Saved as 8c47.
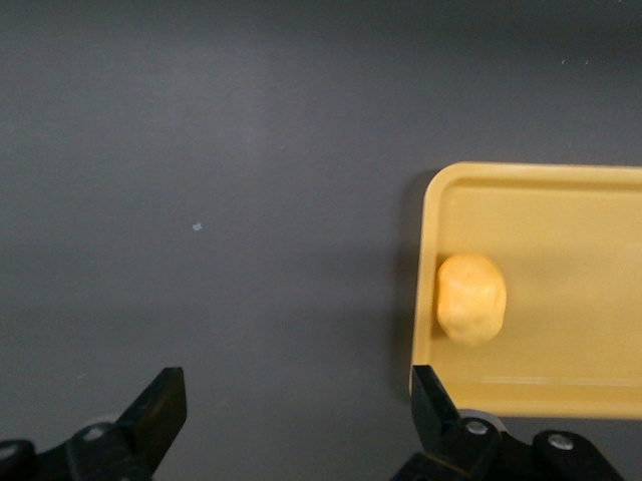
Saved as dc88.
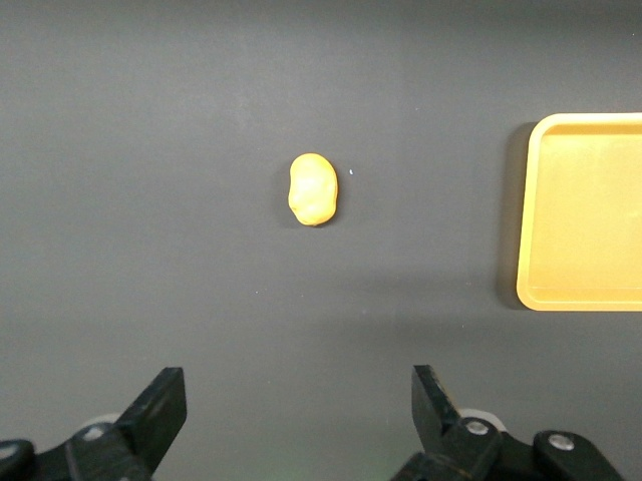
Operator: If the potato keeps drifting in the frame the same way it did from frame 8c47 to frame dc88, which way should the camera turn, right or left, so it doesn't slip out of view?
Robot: left
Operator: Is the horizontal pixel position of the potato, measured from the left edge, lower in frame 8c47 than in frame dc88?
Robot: no
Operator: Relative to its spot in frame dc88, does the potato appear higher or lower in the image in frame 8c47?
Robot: lower
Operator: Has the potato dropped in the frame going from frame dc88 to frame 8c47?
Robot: yes
